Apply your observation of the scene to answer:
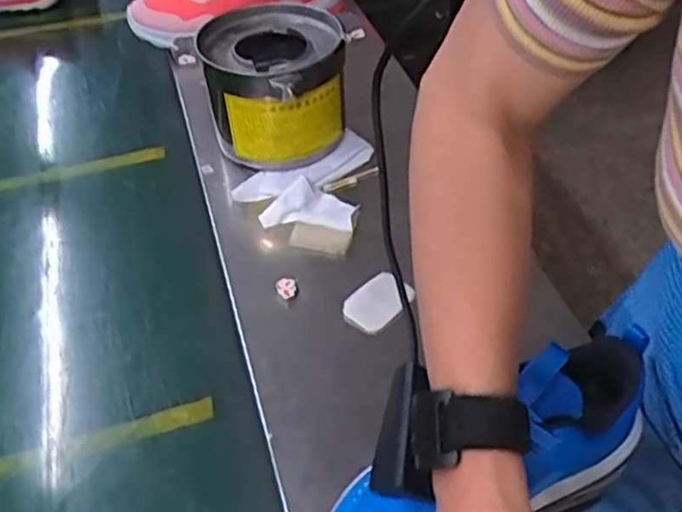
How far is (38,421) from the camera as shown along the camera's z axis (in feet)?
1.730

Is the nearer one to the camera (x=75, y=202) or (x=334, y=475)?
(x=334, y=475)

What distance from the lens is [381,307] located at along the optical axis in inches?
21.59

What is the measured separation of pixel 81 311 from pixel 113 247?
72 millimetres

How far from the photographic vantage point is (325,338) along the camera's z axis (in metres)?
0.549

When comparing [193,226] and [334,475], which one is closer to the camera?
[334,475]

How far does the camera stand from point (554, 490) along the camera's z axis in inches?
16.04

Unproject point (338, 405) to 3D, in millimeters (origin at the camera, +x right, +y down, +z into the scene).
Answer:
(-2, 111, 496)

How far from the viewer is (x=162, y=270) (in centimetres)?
63.1

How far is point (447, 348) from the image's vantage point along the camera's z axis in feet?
1.038

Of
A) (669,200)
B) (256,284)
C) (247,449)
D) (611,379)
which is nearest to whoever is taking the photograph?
(669,200)

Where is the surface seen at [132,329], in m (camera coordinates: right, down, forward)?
(-0.180, 0.063, 0.584)

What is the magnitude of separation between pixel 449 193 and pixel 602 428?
0.600 feet

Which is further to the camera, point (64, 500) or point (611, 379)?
point (64, 500)

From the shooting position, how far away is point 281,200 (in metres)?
0.644

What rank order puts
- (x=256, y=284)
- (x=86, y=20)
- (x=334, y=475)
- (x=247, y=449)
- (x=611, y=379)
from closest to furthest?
(x=611, y=379)
(x=334, y=475)
(x=247, y=449)
(x=256, y=284)
(x=86, y=20)

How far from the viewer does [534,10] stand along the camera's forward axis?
0.906ft

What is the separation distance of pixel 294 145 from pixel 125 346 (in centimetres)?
24.4

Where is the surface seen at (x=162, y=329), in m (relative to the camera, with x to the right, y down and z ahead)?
(-0.151, 0.062, 0.575)

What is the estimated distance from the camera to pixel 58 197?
0.704 meters

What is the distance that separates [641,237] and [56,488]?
4.830ft

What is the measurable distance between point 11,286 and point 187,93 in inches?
14.33

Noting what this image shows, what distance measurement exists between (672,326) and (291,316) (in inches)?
11.47
